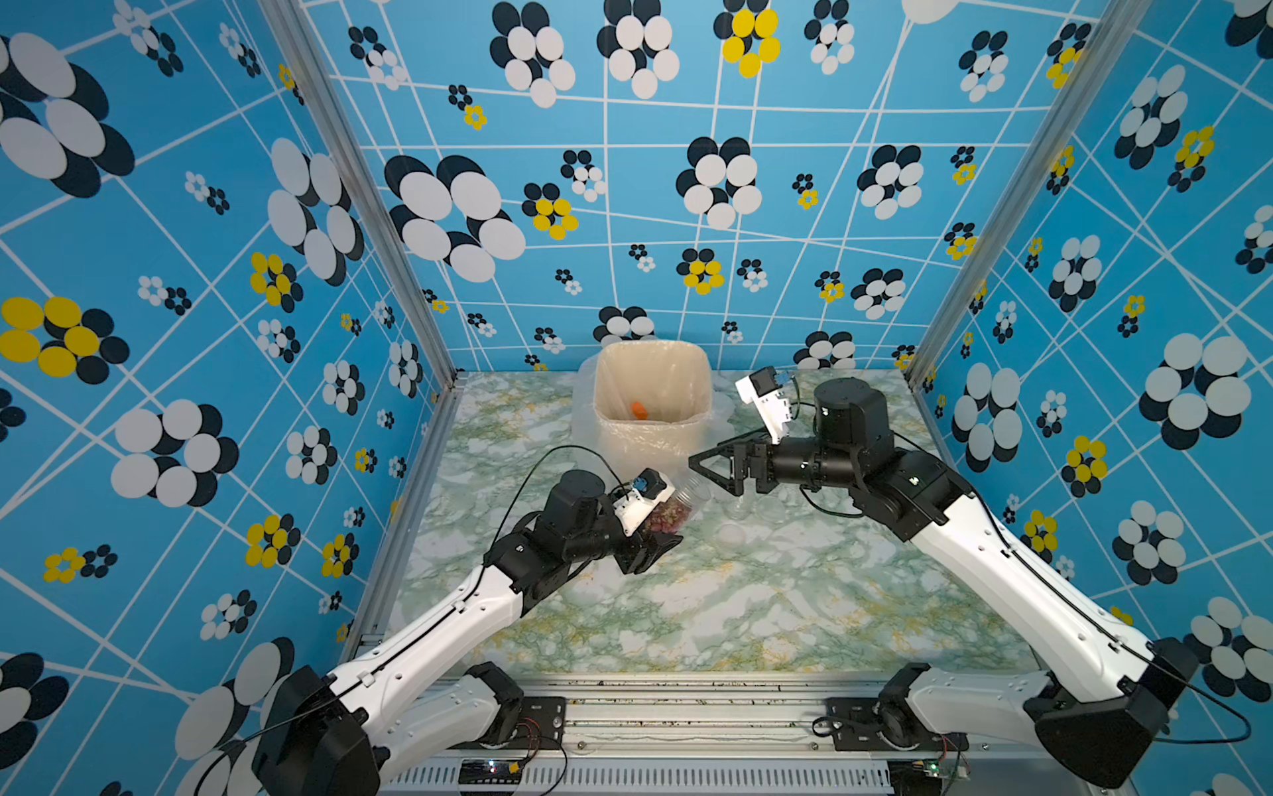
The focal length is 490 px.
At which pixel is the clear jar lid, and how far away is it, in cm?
(730, 534), 96.0 cm
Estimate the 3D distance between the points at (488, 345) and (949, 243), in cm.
104.5
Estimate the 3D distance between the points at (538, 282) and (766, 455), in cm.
71.8
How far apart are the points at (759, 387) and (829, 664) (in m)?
0.522
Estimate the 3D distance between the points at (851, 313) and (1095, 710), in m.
0.881
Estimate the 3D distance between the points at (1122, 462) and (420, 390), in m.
1.316
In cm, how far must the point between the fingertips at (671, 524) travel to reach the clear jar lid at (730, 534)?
24.9
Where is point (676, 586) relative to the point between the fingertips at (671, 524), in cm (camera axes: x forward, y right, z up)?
14.2, 1.6, -14.5
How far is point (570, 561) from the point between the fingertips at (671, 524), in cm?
20.5
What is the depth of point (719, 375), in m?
1.237
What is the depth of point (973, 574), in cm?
45.2
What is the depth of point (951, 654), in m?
0.819
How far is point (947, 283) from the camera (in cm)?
105.9
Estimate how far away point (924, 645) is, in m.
0.829
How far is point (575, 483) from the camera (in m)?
0.602
